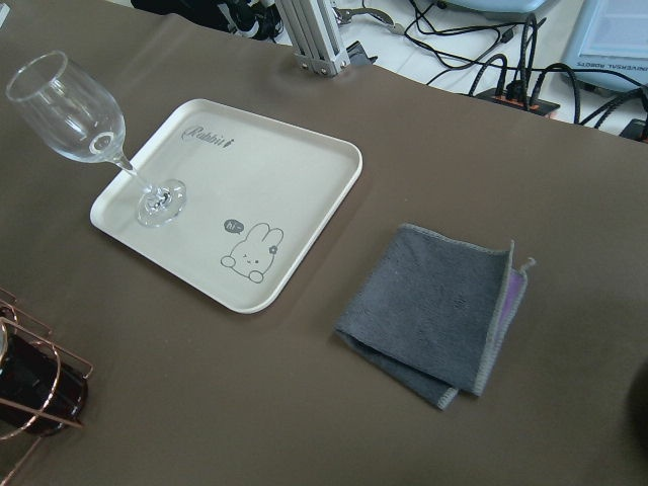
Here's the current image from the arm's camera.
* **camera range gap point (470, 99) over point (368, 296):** 106 millimeters.
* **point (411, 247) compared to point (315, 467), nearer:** Point (315, 467).
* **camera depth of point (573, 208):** 413 millimeters.
